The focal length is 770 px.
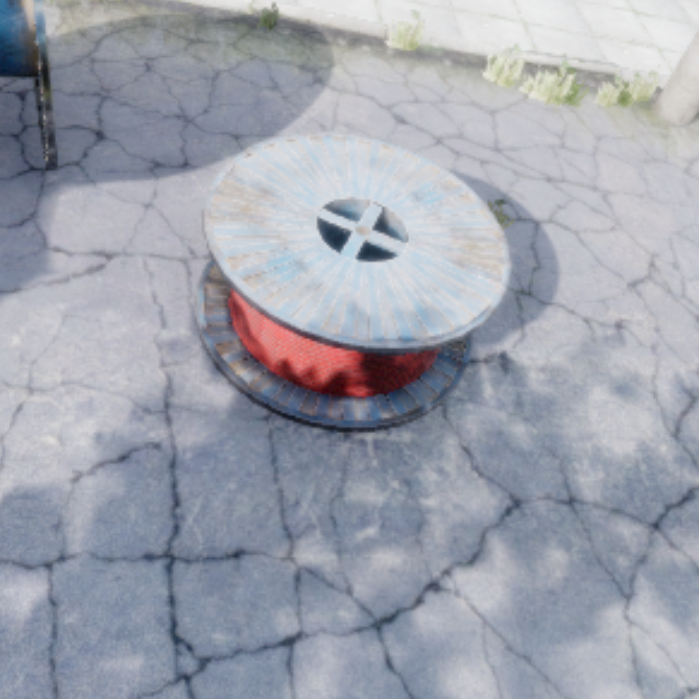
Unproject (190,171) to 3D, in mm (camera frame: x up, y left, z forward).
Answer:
(1513, 1317, 6492)

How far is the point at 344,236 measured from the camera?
561 cm

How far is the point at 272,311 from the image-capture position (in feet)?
14.8

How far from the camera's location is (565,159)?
7.83 m

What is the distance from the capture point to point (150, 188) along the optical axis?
6.26m

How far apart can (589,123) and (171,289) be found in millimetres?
5316

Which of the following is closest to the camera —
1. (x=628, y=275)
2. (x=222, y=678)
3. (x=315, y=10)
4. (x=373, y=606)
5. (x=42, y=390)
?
(x=222, y=678)

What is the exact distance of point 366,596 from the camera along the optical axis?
14.7 ft

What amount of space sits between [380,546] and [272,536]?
2.13 ft

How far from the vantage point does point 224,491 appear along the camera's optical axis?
4.72 meters

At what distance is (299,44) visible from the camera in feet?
26.8

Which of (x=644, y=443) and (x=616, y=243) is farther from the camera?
(x=616, y=243)

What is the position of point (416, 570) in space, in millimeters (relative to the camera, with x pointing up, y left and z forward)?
(-1303, -415, 4639)

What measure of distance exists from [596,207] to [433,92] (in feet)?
7.17

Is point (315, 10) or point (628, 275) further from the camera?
point (315, 10)

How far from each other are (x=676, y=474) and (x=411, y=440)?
1982mm

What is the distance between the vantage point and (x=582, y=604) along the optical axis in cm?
471

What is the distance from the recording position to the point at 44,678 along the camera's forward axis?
392 cm

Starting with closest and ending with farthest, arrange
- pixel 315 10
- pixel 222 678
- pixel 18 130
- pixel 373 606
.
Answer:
1. pixel 222 678
2. pixel 373 606
3. pixel 18 130
4. pixel 315 10

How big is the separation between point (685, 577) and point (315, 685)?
2521 millimetres

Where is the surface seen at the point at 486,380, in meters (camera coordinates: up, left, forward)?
(-0.22, -1.03, 5.69)

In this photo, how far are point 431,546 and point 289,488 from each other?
94 cm

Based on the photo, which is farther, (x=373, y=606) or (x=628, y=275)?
(x=628, y=275)
